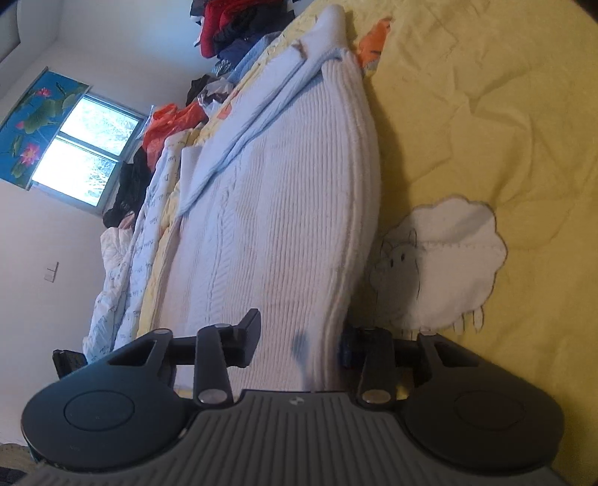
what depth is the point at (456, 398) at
Roughly 5.1 cm.

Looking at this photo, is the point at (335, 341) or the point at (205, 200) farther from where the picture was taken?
The point at (205, 200).

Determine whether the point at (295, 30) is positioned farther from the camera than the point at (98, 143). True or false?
False.

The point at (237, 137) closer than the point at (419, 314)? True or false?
False.

